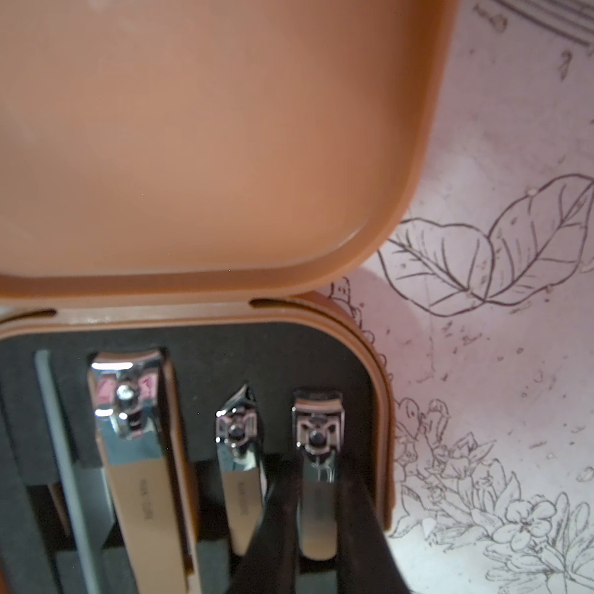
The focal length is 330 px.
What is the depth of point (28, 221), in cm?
7.3
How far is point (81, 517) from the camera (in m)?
0.09
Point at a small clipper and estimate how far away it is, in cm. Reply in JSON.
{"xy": [319, 409], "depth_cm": 8.9}
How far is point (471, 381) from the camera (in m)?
0.10
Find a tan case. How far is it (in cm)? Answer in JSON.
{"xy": [111, 164], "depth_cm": 6.9}
